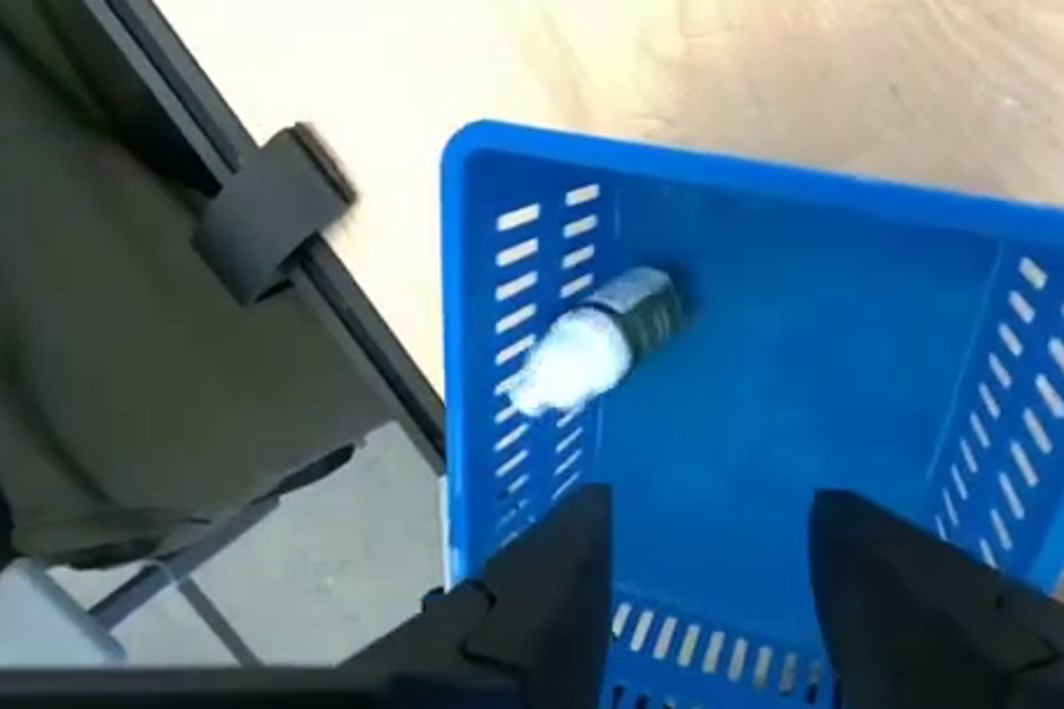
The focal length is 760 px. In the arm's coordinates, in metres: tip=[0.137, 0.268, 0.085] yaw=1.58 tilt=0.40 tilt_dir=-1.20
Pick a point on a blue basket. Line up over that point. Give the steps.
Blue basket: pixel (819, 356)
Where the gripper would land: (813, 299)
Error right in the image: about 0.004 m
Error up in the image: about -0.014 m
Image right, in the arm's axes = (cos(yaw), sin(yaw)) = (cos(1.58), sin(1.58)) = (-0.009, 1.000)
Image up, in the arm's axes = (-sin(yaw), cos(yaw)) = (-1.000, -0.009)
Move = error right * image right + error up * image up = 0.004 * (-0.009, 1.000) + (-0.014) * (-1.000, -0.009) = (0.014, 0.004) m
Goal = tip + move = (0.137, 0.268) + (0.014, 0.004) = (0.151, 0.272) m
Distance to move = sqrt(0.014^2 + 0.004^2) = 0.015 m
Lined up already (within 0.02 m)? 0.015 < 0.02, so yes
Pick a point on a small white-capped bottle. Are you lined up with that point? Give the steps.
Small white-capped bottle: pixel (597, 345)
Where the gripper would land: (813, 299)
Error right in the image: about -0.037 m
Error up in the image: about 0.000 m
Image right, in the arm's axes = (cos(yaw), sin(yaw)) = (cos(1.58), sin(1.58)) = (-0.009, 1.000)
Image up, in the arm's axes = (-sin(yaw), cos(yaw)) = (-1.000, -0.009)
Move = error right * image right + error up * image up = -0.037 * (-0.009, 1.000) + 0.000 * (-1.000, -0.009) = (0.000, -0.037) m
Goal = tip + move = (0.137, 0.268) + (0.000, -0.037) = (0.137, 0.231) m
Distance to move = sqrt(0.000^2 + (-0.037)^2) = 0.037 m
Lined up (within 0.02 m)? 0.037 >= 0.02, so no
